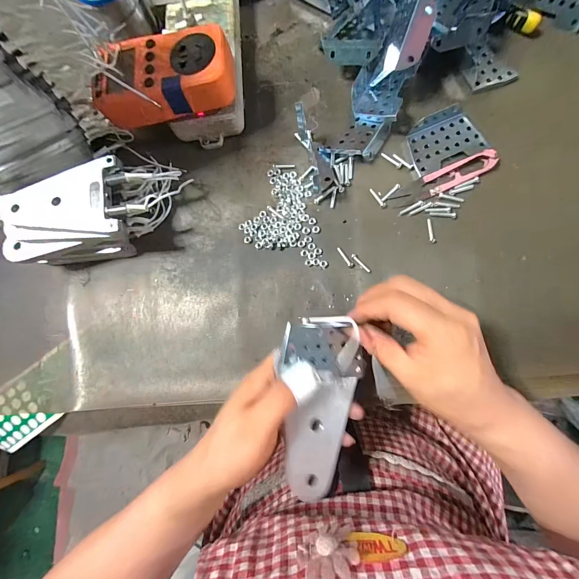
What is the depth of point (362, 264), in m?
0.273
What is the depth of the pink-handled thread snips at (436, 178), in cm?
27.6
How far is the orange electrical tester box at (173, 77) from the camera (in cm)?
26.6
